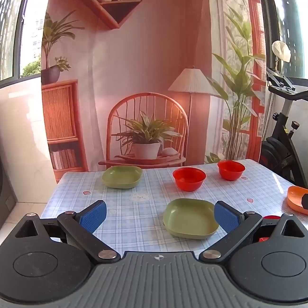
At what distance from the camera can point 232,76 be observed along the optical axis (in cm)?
77.4

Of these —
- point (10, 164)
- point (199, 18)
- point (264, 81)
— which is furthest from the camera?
point (10, 164)

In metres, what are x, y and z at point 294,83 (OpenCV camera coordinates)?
(1.100, -0.576, 1.003)

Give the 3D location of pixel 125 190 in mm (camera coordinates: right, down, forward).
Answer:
(-96, 120, 589)

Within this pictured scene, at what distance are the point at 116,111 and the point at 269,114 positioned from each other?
3.593ft

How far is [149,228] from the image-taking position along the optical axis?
0.423 metres

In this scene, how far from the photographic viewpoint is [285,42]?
3.382ft

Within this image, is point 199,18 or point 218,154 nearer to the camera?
point 199,18

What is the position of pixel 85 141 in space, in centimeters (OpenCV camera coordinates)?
(-31.7, -5.9, 79.5)

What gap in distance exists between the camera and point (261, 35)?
27.38 inches

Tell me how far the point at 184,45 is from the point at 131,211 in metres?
0.701

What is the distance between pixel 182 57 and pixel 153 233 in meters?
0.700

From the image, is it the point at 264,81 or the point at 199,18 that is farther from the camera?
the point at 264,81

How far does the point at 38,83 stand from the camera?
2.869ft

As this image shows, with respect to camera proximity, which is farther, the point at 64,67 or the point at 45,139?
the point at 45,139

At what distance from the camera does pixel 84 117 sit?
0.748m

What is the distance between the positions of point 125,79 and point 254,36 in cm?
73.6

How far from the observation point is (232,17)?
643mm

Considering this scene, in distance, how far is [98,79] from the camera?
2.270 feet

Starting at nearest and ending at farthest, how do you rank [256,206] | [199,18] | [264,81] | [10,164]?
[256,206], [199,18], [264,81], [10,164]

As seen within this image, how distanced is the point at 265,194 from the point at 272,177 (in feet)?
0.517

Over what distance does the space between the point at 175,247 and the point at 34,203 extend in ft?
4.310

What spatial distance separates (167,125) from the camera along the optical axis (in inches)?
32.56
